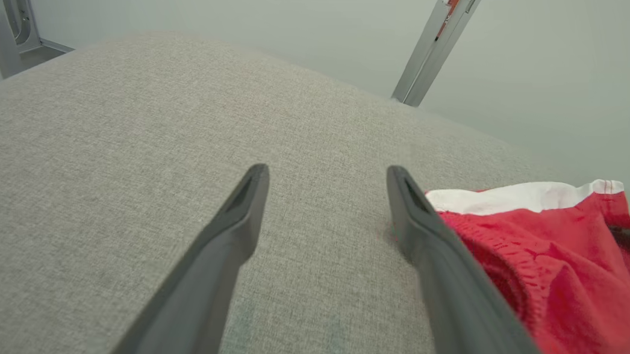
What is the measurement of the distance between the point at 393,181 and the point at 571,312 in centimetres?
13.9

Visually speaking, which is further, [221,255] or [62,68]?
[62,68]

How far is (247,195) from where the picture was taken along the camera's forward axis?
8.9 centimetres

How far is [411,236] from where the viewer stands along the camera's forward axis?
0.08 metres

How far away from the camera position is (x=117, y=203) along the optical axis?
17.9 cm

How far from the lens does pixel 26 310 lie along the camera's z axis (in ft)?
0.44

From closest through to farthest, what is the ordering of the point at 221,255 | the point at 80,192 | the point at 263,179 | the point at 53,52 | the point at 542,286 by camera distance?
the point at 221,255, the point at 263,179, the point at 542,286, the point at 80,192, the point at 53,52

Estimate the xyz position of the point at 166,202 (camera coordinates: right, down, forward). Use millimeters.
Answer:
(-94, 16, 188)

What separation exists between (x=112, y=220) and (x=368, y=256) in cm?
15.8

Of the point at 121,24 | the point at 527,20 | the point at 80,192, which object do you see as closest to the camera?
the point at 80,192

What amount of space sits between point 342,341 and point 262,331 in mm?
42

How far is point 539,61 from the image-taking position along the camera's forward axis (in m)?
0.58

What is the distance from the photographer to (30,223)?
0.16 m

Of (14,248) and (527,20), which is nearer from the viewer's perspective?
(14,248)

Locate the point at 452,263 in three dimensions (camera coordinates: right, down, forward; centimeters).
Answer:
(3.2, 2.0, 6.9)

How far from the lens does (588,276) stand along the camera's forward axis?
0.514 feet

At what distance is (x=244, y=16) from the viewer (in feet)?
2.15

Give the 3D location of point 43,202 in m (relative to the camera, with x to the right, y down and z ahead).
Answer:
(-0.159, 0.015, 0.168)

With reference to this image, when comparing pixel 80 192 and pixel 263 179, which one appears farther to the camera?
pixel 80 192

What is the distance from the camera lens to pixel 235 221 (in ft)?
0.26

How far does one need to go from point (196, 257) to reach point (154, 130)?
0.20 meters

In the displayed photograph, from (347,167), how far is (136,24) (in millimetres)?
779

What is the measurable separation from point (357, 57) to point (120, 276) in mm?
636
